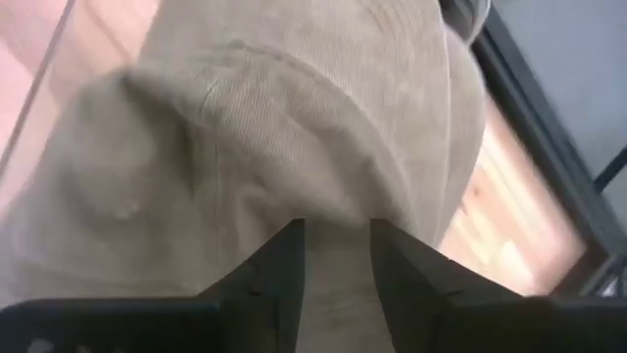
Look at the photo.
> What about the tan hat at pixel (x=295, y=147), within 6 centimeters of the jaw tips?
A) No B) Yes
B
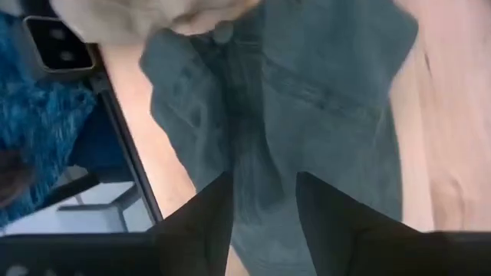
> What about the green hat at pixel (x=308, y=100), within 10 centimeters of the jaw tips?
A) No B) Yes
B
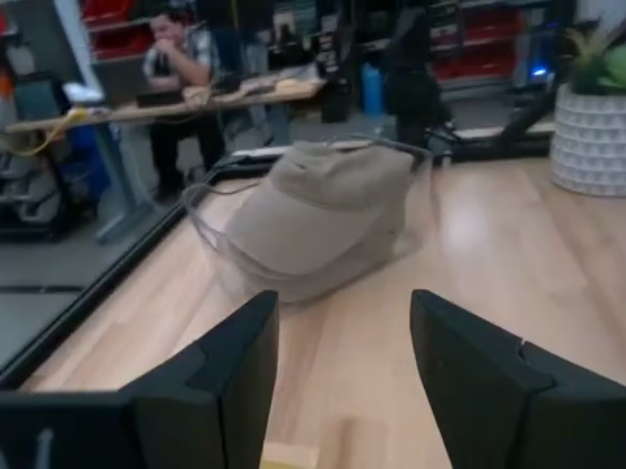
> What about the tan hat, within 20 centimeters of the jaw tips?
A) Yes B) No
B
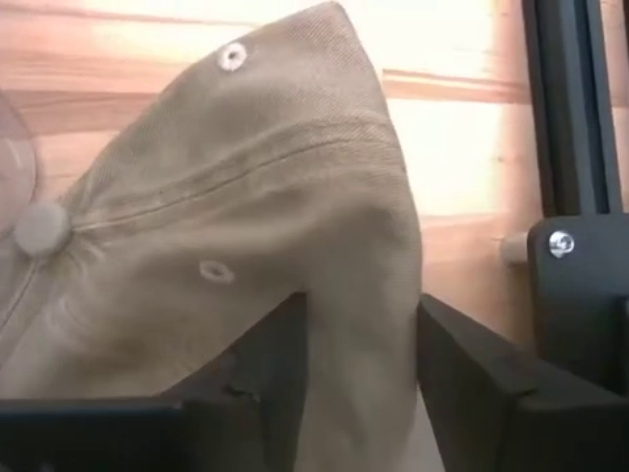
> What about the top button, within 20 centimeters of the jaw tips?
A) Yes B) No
A
